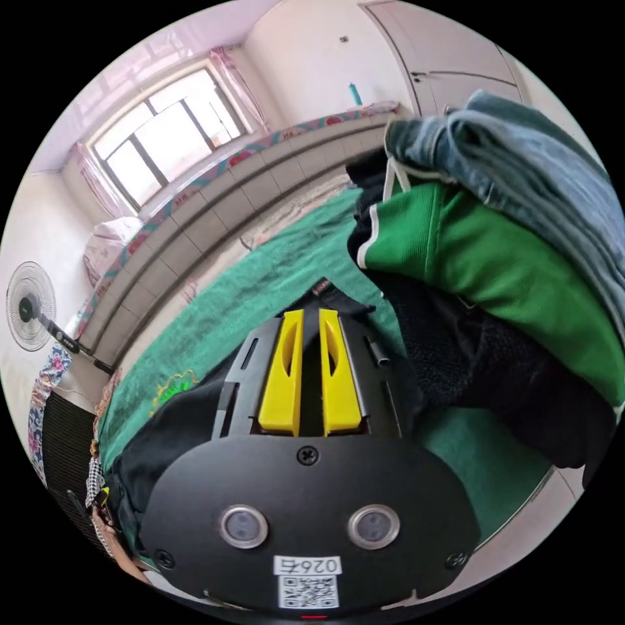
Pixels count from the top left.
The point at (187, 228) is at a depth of 1.21 m.
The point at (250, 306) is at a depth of 0.51 m.
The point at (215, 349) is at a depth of 0.47 m.
